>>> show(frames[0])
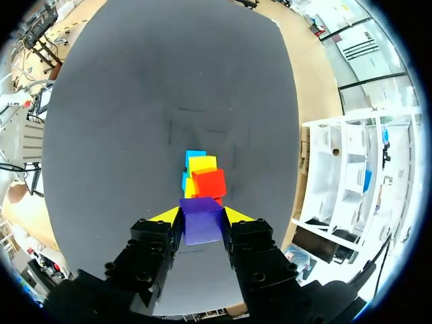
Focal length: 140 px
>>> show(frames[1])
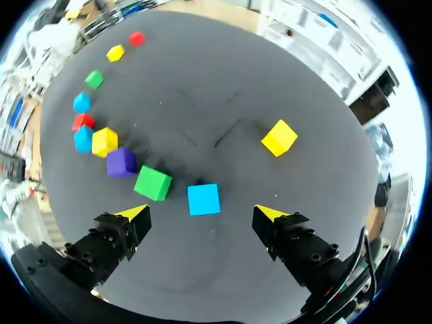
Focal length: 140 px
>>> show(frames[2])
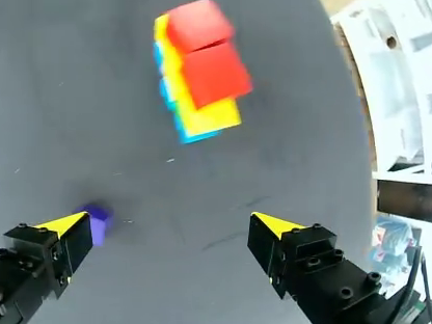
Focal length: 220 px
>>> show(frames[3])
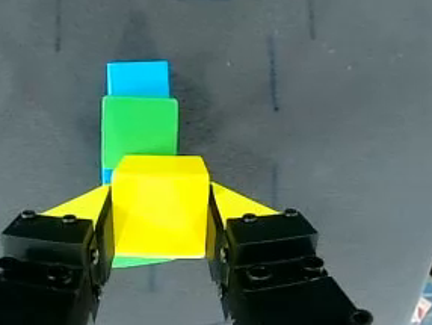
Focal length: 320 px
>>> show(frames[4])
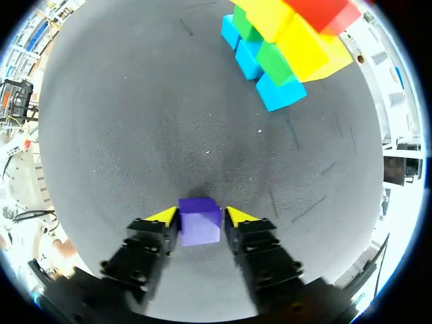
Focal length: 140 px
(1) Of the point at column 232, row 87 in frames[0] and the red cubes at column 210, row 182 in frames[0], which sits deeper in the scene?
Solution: point at column 232, row 87 in frames[0]
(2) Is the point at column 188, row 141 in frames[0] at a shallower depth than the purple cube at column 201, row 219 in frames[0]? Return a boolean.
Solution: false
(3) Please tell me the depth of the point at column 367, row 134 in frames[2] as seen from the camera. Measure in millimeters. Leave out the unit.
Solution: 304
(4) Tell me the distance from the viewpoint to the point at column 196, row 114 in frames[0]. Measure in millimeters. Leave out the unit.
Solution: 261
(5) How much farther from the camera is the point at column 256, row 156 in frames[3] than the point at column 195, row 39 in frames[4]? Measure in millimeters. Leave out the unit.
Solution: 85
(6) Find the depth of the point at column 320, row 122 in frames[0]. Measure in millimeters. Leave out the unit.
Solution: 1056
